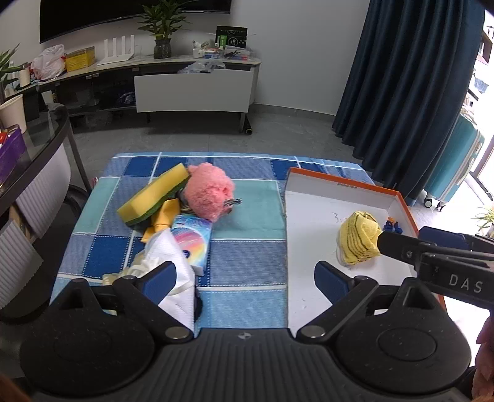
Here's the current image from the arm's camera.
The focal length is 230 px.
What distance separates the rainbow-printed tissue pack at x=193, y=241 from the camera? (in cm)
Roughly 28 centimeters from the viewpoint.
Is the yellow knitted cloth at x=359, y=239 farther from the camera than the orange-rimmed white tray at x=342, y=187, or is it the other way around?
It's the orange-rimmed white tray.
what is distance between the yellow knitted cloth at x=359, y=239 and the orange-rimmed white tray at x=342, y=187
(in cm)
They're about 14 centimeters apart.
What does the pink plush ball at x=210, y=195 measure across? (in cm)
That'd be about 6 centimeters.
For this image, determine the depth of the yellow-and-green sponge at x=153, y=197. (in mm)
The depth is 281 millimeters.
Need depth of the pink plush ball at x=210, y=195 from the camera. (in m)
0.28 meters.
